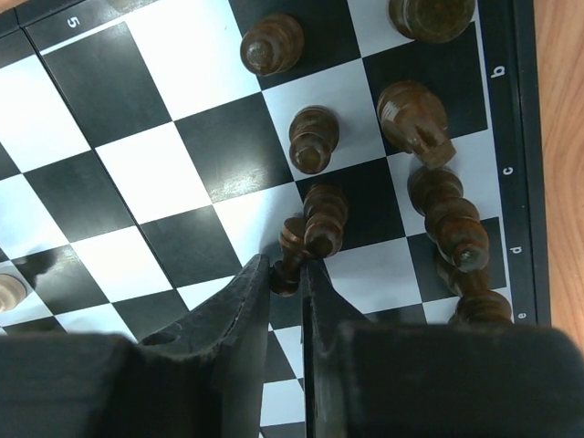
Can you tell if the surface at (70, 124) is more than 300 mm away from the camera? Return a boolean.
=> false
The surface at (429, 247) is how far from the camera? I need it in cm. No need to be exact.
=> 14 cm
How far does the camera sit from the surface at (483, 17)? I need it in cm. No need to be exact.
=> 10 cm
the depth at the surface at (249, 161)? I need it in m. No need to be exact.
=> 0.13 m
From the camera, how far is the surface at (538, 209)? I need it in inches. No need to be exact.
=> 5 in
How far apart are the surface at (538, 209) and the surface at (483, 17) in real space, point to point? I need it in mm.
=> 65 mm
